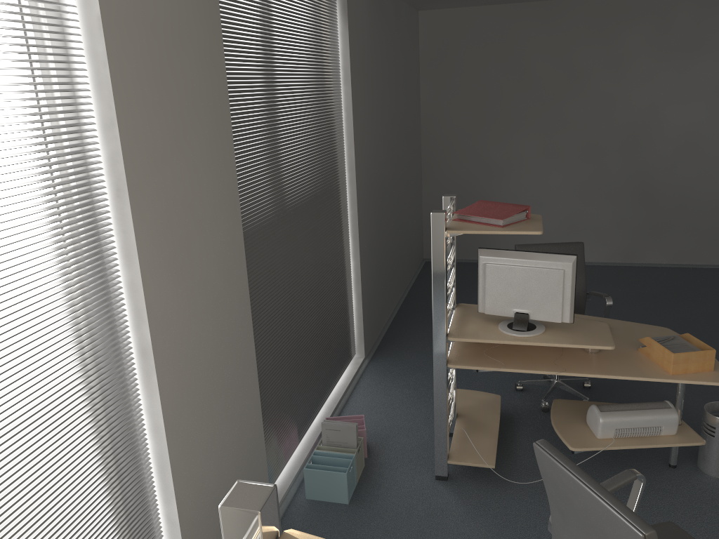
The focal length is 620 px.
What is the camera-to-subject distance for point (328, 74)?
4.23 meters

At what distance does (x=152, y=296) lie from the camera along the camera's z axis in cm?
217

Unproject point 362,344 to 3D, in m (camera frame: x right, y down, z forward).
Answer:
(0.03, 0.61, 5.10)

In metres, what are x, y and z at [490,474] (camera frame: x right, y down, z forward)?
(0.76, 1.19, 3.60)

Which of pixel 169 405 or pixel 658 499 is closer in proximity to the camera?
pixel 169 405

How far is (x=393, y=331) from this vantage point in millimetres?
5764

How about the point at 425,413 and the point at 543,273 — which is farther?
the point at 425,413

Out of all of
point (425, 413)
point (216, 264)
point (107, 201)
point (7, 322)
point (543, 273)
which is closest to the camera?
point (7, 322)

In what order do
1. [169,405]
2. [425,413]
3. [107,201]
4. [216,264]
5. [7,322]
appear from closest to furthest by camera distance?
[7,322]
[107,201]
[169,405]
[216,264]
[425,413]

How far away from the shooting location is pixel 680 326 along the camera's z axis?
5.55 m

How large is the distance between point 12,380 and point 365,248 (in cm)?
356

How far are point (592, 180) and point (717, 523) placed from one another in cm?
478

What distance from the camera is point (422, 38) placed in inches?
285

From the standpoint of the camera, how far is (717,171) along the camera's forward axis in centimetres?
687

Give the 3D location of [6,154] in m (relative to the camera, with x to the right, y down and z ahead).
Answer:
(-0.93, -0.30, 1.64)

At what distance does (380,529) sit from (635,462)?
1.58 meters

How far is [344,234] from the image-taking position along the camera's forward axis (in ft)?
15.4

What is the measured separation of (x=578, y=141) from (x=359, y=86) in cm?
346

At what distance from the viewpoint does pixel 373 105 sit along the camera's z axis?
520 cm

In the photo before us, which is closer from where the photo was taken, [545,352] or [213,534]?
[213,534]

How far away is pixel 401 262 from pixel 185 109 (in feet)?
14.5

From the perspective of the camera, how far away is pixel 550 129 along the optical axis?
7173 mm

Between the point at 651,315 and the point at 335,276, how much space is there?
3.22 meters
